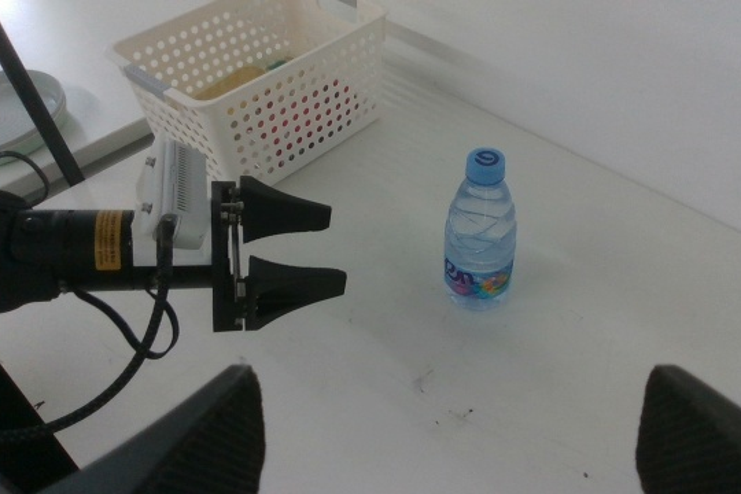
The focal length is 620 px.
Q1. lateral delta fingertips to the bottle
In inches, please.
A1. right by 1.7 inches

Q2. Going 36 inches along the direction the fingers point: short of the bottle still?
A2. no

